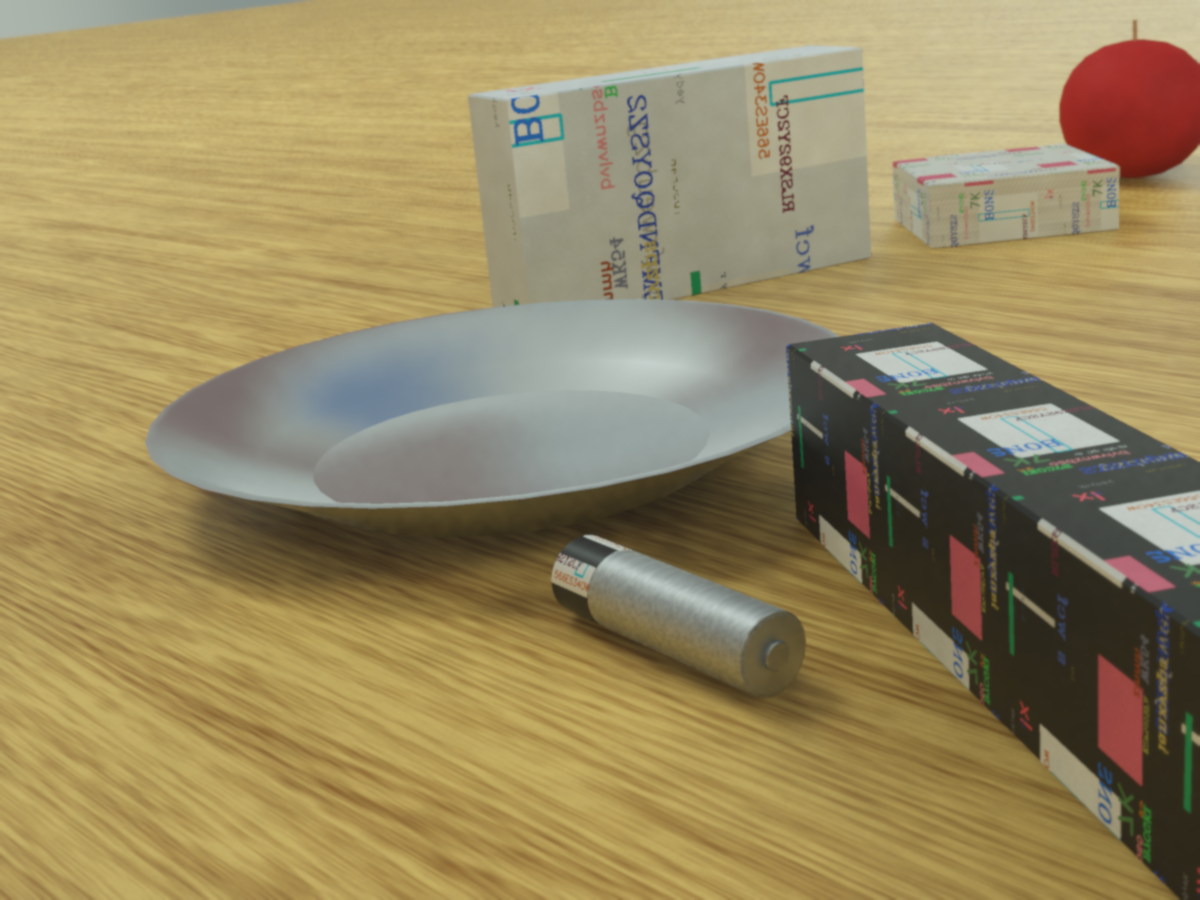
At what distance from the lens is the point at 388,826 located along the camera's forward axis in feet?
0.964

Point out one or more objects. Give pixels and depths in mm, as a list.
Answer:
- battery (681,615): 335 mm

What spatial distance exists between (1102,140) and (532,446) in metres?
0.451

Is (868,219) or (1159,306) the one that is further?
(868,219)

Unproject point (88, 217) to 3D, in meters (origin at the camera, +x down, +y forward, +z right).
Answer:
(-0.152, 1.062, -0.335)

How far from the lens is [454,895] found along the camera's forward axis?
0.888 ft

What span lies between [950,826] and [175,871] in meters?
0.136

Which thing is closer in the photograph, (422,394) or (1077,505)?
(1077,505)

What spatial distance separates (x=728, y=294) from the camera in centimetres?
67.4

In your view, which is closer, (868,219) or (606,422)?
(606,422)

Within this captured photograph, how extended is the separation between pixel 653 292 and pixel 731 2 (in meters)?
2.226

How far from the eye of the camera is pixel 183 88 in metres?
2.076

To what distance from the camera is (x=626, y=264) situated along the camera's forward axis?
65.9 centimetres

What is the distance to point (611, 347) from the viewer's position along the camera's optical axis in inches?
21.90

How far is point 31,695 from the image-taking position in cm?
36.2

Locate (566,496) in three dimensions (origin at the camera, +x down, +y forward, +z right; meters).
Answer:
(0.011, 0.392, -0.008)

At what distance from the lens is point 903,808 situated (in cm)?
28.3

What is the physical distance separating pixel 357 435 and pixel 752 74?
0.253 m
